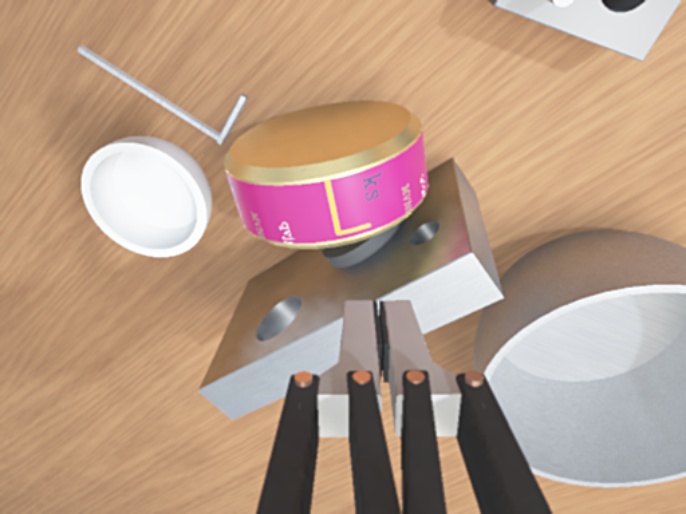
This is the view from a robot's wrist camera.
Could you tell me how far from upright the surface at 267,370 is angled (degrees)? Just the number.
90
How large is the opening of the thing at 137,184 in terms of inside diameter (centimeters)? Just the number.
5.8
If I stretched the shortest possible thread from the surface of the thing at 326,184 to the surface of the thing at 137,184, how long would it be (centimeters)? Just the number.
3.3
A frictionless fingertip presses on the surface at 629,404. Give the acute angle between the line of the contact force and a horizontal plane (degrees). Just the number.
15
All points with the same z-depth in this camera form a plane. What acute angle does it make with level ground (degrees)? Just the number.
34
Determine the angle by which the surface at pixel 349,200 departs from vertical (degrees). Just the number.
69
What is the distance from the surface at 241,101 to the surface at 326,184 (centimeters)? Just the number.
9.7
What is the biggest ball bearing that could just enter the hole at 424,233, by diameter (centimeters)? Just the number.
1.5
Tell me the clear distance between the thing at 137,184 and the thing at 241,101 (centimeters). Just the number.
1.4
